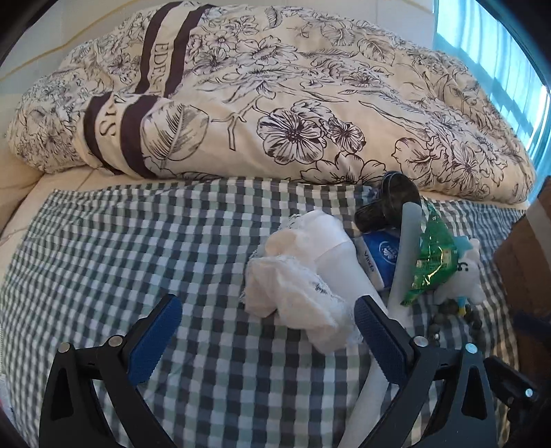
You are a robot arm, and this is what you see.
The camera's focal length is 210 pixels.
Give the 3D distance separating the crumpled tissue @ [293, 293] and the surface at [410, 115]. They're about 280 millimeters apart.
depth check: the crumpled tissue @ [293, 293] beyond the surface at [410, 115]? no
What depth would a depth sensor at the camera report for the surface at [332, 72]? The surface at [332, 72] sits about 282 millimeters away.
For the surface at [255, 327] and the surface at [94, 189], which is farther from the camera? The farther one is the surface at [94, 189].
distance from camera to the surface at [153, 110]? It's about 208 millimeters away.
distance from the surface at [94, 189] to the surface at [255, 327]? About 329 millimeters.
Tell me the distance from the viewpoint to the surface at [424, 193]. The camera is 227 millimeters from the surface at [424, 193].
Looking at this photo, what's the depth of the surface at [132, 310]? 149 millimeters.
